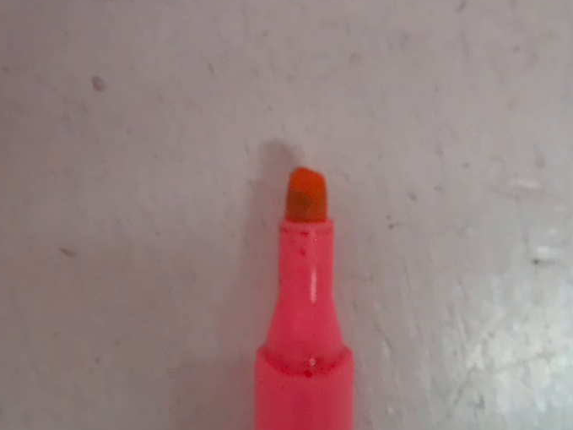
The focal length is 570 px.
What's the length of the vector from the surface at (x=285, y=394) to the surface at (x=147, y=47)?
1: 5.2 cm 2: 1.4 cm 3: 2.7 cm
Answer:
1
I need to know if the surface at (x=24, y=128) is closer than 20 cm to the camera.
1: No 2: Yes
Answer:
2
does the surface at (x=543, y=193) sit further than 10 cm away from the lens
1: Yes 2: No
Answer:
2
How far does the camera sit from the surface at (x=121, y=126)?
1: 8.6 cm 2: 4.4 cm
Answer:
1
What's the as-the-crow-flies distance from the surface at (x=24, y=128) to the surface at (x=339, y=334)?
1: 11.4 cm 2: 8.0 cm 3: 3.9 cm 4: 5.6 cm
Answer:
4
